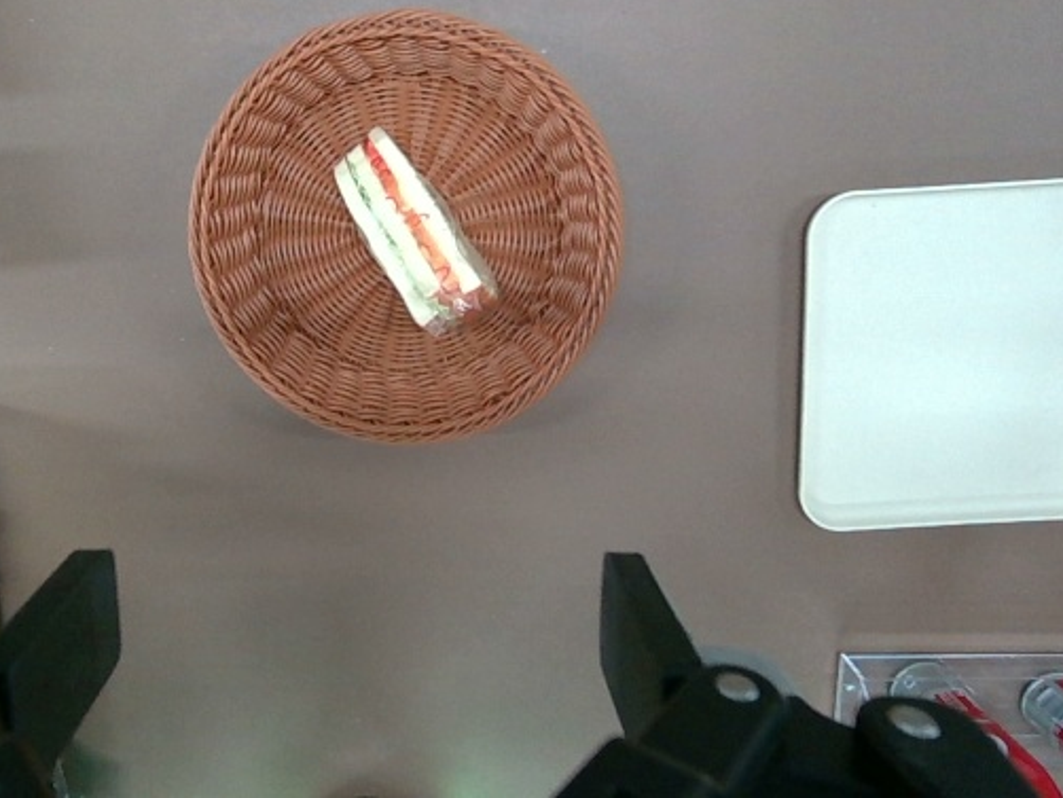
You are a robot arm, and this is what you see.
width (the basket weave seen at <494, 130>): 28.7 centimetres
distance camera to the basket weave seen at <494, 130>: 57.9 centimetres
